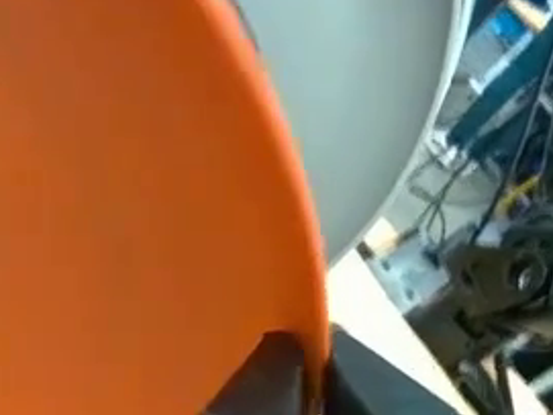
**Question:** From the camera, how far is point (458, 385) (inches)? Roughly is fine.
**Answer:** 19

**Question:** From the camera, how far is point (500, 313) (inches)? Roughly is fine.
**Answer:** 17

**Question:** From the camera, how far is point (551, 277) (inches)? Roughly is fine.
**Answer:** 17

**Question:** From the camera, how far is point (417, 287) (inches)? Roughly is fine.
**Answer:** 22

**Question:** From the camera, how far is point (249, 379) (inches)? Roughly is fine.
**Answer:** 3

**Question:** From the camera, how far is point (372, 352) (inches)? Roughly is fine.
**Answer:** 4

